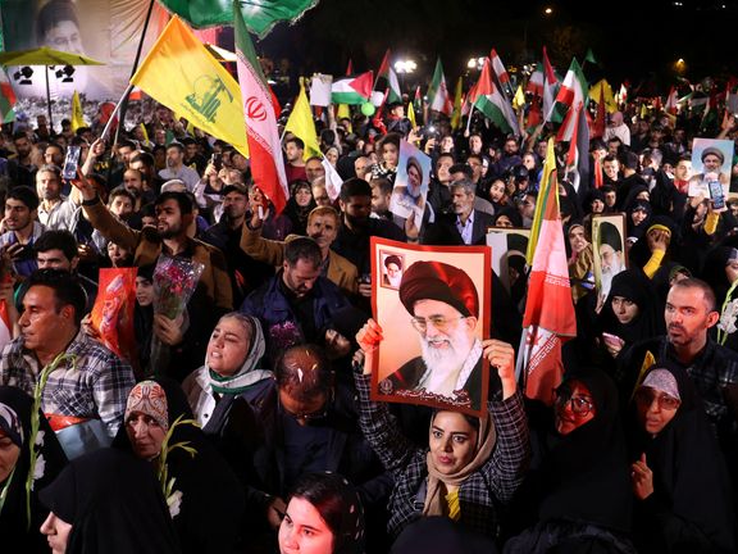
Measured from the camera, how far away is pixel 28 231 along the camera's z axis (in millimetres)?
5947

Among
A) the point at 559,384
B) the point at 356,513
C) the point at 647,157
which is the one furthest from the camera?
the point at 647,157

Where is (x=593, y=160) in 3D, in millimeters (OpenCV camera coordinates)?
(2820, -1454, 11570)

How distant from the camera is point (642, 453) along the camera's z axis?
3.86 m

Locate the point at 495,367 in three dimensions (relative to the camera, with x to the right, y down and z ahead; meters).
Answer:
(0.53, 0.38, 3.86)

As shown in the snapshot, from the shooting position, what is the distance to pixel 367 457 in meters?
3.97

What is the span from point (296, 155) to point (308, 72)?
1383 inches

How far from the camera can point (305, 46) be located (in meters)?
43.2

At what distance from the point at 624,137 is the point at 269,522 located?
43.5ft

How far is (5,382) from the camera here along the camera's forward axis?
4.14 m

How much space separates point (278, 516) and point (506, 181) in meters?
7.61

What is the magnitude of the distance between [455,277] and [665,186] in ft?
26.0

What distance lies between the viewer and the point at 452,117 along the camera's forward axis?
58.9 ft

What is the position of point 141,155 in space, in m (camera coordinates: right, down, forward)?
(-2.05, -1.09, 8.32)

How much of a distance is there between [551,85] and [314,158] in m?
6.93

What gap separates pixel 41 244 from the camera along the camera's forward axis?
508 centimetres

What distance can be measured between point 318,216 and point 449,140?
23.0 ft

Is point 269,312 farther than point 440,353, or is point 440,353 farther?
point 269,312

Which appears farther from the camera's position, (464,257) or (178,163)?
(178,163)

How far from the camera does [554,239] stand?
4358 mm

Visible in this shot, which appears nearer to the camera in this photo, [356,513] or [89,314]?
[356,513]

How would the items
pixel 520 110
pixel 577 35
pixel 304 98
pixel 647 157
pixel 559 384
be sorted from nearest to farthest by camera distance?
pixel 559 384 < pixel 304 98 < pixel 647 157 < pixel 520 110 < pixel 577 35

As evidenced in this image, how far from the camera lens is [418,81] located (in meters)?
43.8
